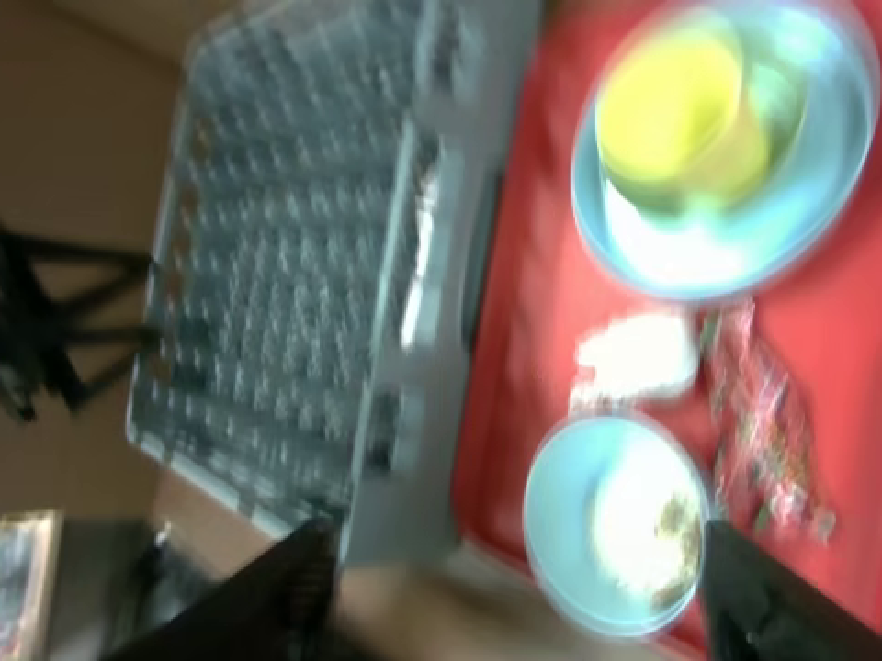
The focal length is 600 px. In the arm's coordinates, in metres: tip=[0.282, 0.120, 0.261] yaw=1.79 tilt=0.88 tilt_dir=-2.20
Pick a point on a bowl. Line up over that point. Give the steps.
Bowl: at (616, 524)
Spot straight below the gripper: (851, 476)
Gap right in the picture ≈ -0.131 m
Gap up in the picture ≈ -0.033 m
Picture right, in the arm's axes = (cos(yaw), sin(yaw)) = (cos(1.79), sin(1.79)) = (-0.217, 0.976)
Picture up, in the arm's axes = (-sin(yaw), cos(yaw)) = (-0.976, -0.217)
Move = gap right * picture right + gap up * picture up = -0.131 * (-0.217, 0.976) + (-0.033) * (-0.976, -0.217) = (0.061, -0.121) m
New position = tip + move = (0.282, 0.120) + (0.061, -0.121) = (0.343, -0.001) m
Length of the move = sqrt(0.061^2 + (-0.121)^2) = 0.136 m
Lined up to begin with (within 0.02 m)? 0.136 >= 0.02, so no
